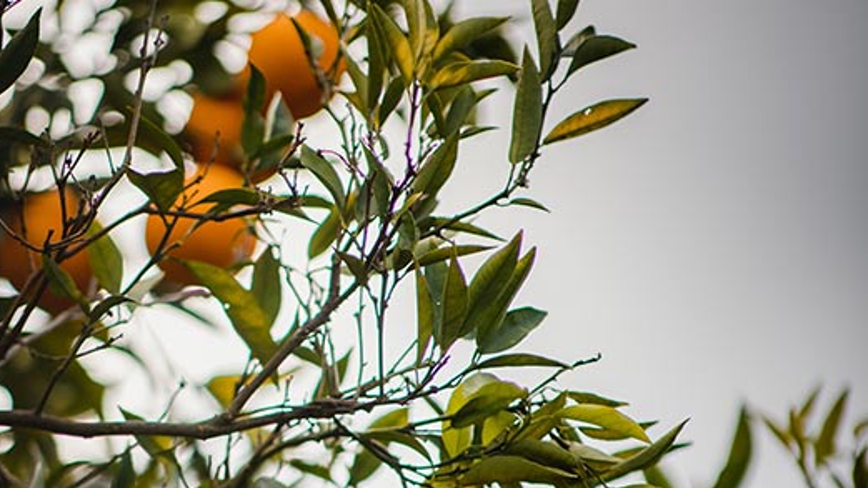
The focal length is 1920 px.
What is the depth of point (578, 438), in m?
0.974
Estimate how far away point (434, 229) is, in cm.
95.8
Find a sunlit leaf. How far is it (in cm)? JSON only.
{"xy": [593, 119], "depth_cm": 98.8}
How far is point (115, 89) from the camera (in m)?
1.212
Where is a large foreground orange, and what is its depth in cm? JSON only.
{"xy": [204, 234], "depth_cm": 115.7}
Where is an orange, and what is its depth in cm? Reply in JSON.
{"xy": [37, 235], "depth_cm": 117.1}
